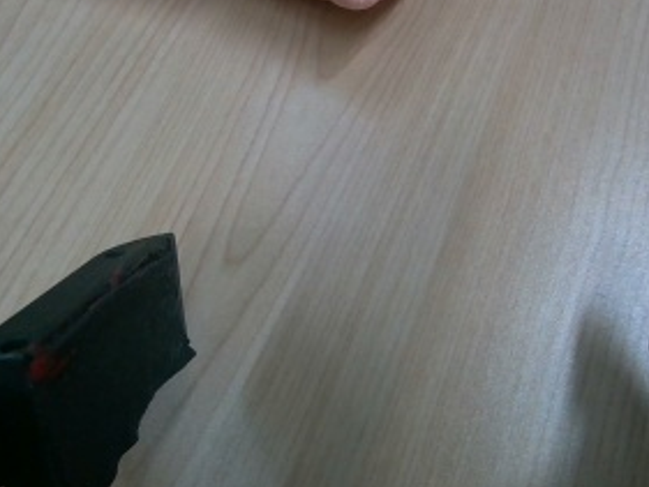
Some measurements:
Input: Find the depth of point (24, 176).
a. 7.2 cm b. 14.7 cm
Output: b. 14.7 cm
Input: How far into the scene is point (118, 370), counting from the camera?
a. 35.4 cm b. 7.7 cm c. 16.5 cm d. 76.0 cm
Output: b. 7.7 cm
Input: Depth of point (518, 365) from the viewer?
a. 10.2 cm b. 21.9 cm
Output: a. 10.2 cm
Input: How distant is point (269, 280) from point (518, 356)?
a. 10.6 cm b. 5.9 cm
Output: b. 5.9 cm
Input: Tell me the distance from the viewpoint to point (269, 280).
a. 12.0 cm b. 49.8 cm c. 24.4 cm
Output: a. 12.0 cm
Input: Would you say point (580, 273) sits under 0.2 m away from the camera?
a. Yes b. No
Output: a. Yes
